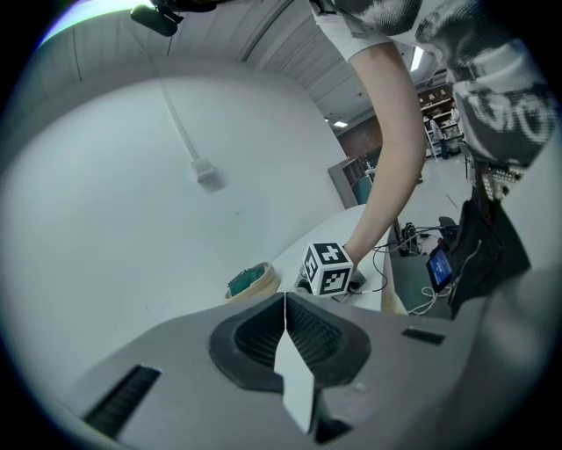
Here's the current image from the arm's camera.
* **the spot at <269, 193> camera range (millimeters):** 765
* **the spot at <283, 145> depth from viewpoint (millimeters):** 919
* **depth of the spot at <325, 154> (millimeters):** 1318
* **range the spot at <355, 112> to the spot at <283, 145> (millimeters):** 4655
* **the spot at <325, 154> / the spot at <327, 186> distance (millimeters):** 438
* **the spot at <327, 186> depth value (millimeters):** 1192
